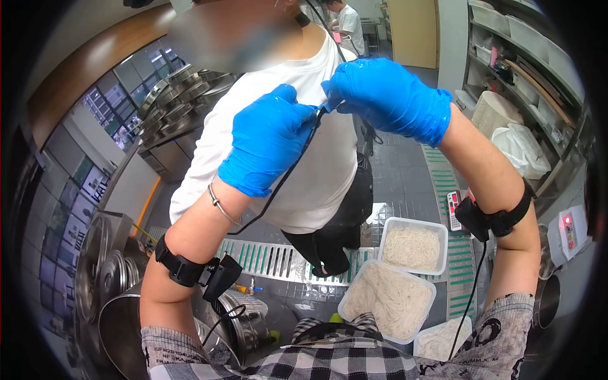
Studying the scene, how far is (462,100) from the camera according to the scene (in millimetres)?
1340

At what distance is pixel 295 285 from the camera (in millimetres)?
1329

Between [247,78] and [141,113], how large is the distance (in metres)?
1.883

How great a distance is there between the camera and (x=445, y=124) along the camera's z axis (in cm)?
13.0

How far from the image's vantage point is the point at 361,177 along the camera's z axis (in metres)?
0.517

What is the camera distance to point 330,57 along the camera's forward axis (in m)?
0.274

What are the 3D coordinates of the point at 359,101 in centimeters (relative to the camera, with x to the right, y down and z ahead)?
(4.8, -7.8, 15.3)

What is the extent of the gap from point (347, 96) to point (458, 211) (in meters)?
0.209

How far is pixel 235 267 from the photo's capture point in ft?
0.736

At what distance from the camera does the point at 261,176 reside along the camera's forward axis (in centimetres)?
18.2

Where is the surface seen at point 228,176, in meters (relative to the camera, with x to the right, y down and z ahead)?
(-0.074, -0.014, 0.181)

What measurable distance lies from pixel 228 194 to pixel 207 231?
0.152 feet

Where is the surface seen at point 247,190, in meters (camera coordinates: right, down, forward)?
(-0.054, -0.001, 0.183)

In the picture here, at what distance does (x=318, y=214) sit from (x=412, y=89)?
0.373 metres

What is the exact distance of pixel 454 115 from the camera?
12.9 centimetres

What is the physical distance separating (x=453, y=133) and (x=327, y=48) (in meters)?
0.261

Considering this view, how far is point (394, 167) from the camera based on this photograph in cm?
172.1
